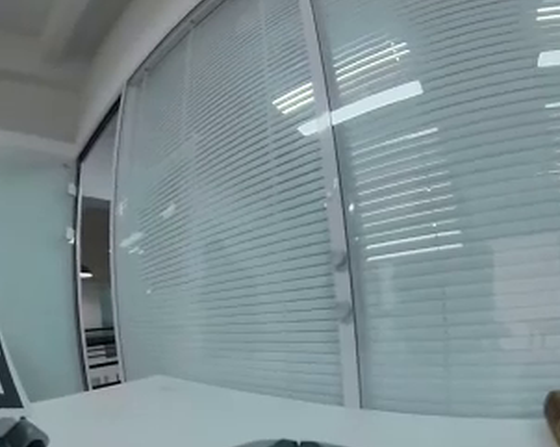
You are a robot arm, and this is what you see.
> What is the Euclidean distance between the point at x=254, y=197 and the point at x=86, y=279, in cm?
About 188.2 centimeters, straight-line.
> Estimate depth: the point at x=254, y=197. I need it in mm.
It's 717 millimeters away.
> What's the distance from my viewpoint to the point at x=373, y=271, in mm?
The camera is 487 millimeters from the point at x=373, y=271.
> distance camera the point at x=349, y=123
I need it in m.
Somewhere near 0.585 meters.
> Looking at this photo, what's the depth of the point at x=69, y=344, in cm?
Maybe 164.5 centimeters.
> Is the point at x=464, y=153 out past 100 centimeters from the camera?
no
